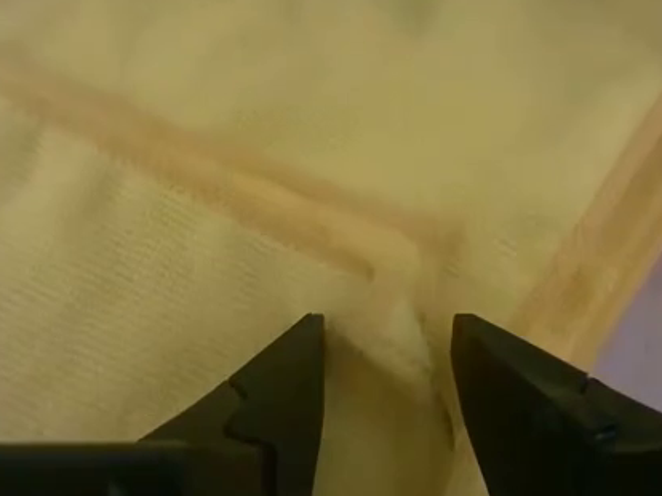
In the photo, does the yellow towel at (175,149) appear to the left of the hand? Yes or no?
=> yes
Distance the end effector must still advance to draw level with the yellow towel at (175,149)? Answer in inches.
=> 1.2 in
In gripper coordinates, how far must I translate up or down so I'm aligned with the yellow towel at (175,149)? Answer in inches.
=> 1.3 in up
